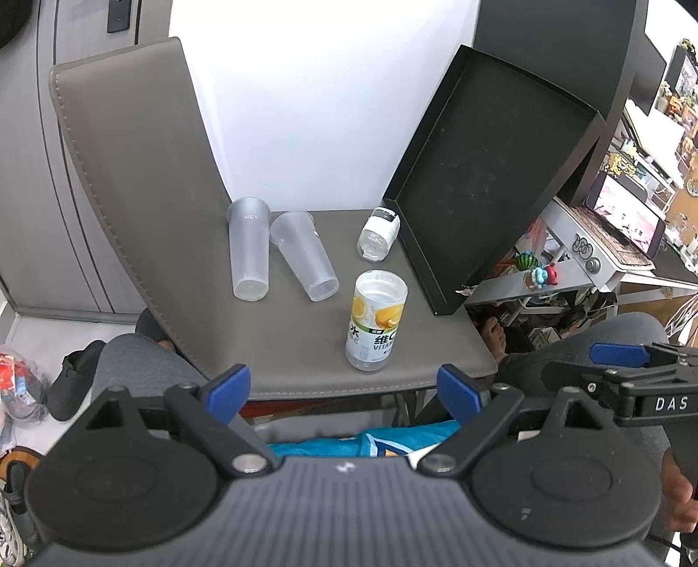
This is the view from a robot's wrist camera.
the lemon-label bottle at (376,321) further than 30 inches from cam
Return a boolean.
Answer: False
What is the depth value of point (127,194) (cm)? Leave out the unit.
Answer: 23.7
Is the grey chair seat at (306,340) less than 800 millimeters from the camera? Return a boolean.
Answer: True
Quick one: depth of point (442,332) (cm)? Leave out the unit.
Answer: 52.2
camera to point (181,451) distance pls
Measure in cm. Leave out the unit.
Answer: 6.0
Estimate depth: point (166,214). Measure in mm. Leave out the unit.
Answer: 325
